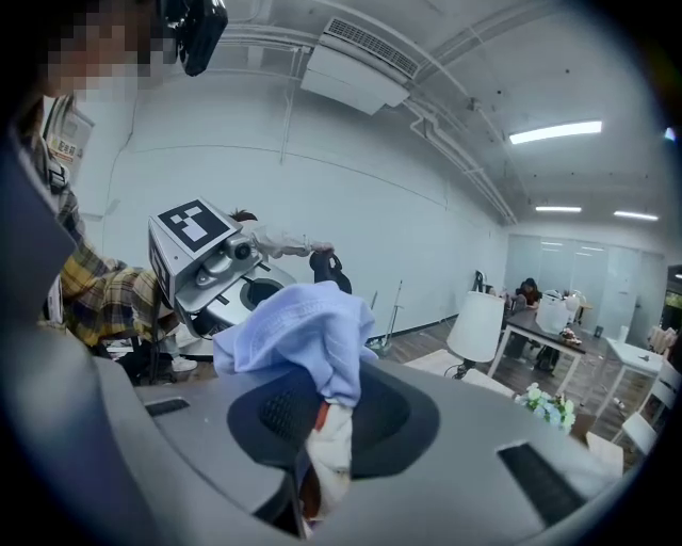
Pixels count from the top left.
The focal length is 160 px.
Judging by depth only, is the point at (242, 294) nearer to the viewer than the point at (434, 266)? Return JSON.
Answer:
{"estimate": true}
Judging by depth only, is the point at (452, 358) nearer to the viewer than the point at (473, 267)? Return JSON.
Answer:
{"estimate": true}
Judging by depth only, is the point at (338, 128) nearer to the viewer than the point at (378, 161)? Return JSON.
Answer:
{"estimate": true}
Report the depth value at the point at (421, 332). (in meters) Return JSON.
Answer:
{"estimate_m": 2.35}
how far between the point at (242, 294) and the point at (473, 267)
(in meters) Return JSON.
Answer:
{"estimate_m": 4.15}
